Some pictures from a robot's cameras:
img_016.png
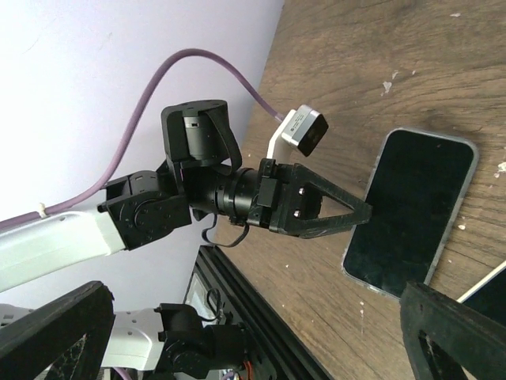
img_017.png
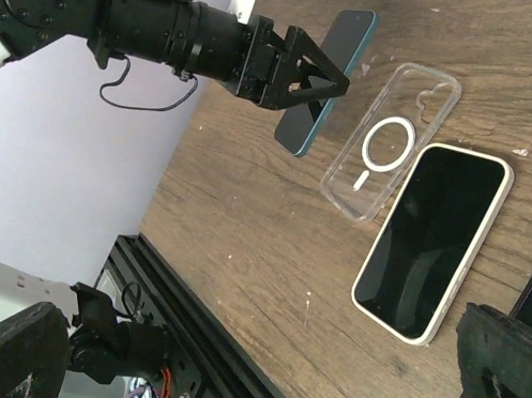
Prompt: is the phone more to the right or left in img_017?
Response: Right

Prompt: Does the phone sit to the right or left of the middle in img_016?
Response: Right

